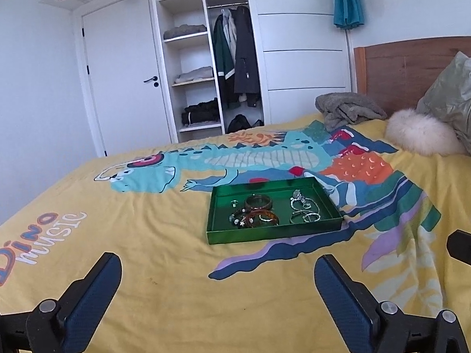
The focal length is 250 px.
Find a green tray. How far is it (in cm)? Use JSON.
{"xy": [220, 230], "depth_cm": 51.0}
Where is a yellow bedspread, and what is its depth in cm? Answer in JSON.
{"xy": [222, 336], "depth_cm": 31.5}
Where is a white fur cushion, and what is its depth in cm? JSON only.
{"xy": [425, 135], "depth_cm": 50.4}
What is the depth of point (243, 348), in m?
0.290
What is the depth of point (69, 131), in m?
2.139
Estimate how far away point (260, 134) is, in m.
1.323
